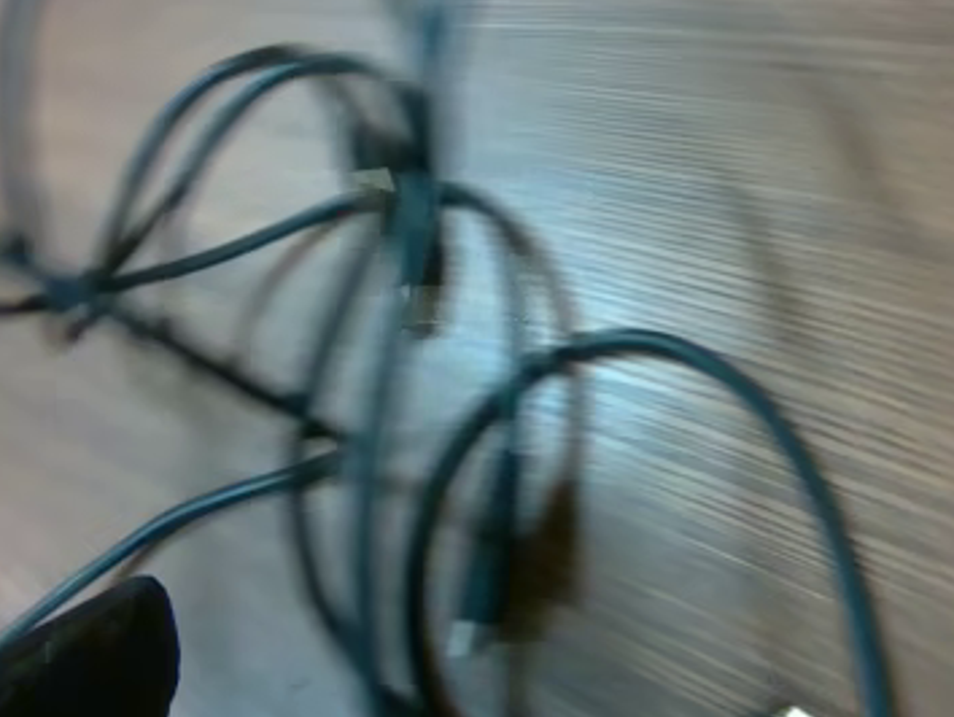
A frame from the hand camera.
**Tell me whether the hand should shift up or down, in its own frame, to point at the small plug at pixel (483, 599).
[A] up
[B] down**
B

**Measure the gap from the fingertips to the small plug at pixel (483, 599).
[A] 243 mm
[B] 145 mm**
B

